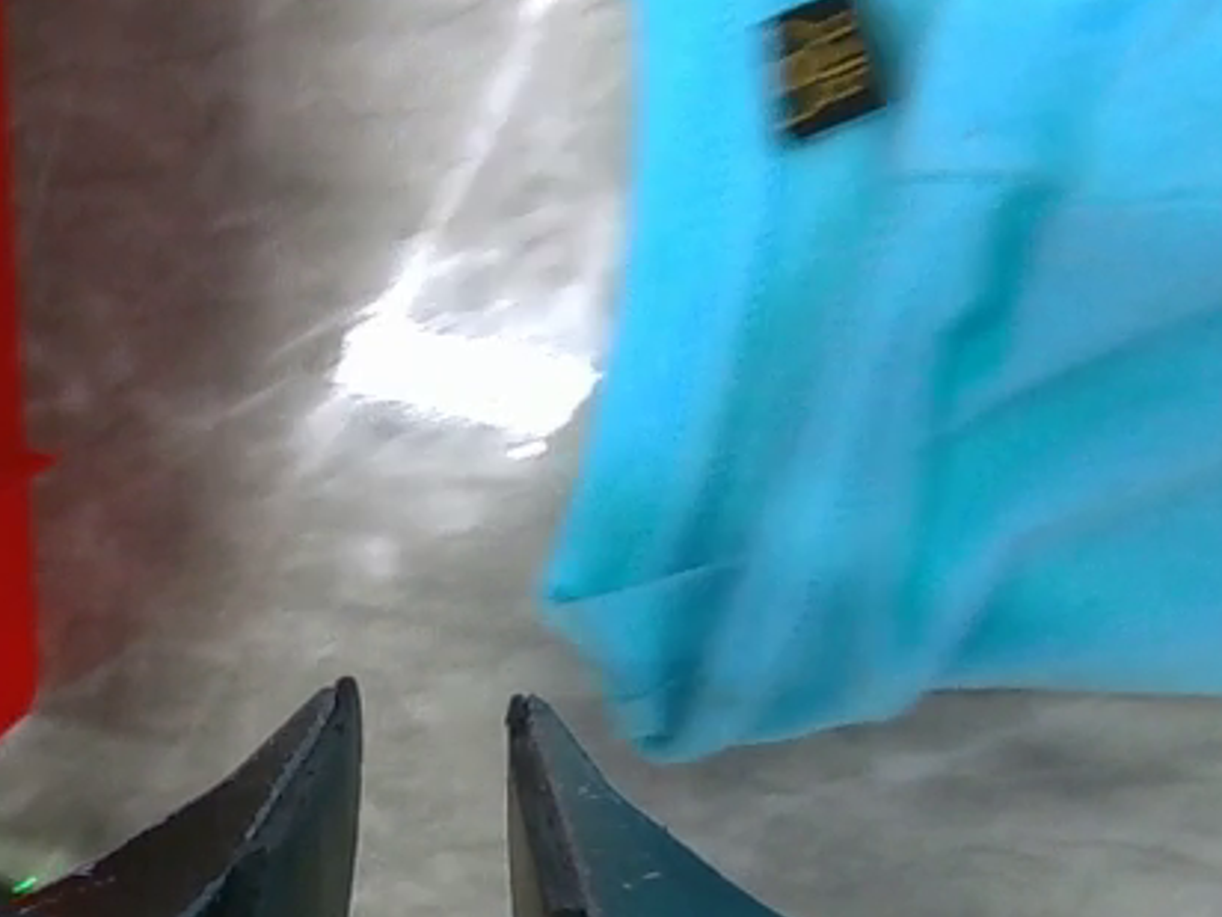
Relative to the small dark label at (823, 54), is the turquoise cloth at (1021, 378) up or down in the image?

Down.

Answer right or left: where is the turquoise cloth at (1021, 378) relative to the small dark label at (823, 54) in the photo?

Right.

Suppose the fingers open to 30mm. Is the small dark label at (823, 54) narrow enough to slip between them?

Yes.

